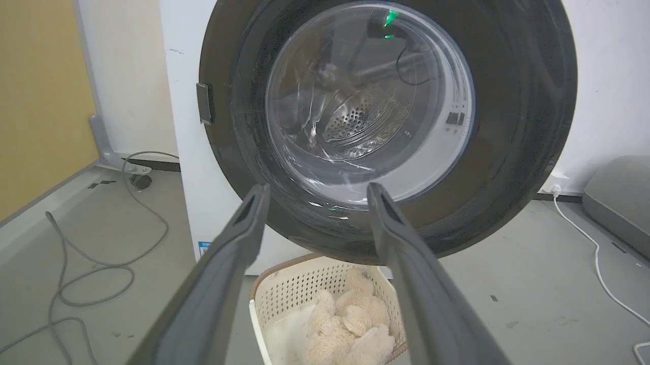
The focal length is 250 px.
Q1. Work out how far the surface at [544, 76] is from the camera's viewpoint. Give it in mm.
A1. 278 mm

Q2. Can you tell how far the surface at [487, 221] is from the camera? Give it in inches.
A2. 14.1 in

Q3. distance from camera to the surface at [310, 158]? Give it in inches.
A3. 20.0 in

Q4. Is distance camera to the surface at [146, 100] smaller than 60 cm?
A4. no

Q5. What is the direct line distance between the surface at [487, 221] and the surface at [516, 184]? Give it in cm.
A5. 6.6 cm

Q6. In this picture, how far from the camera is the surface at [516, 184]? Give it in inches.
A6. 13.1 in

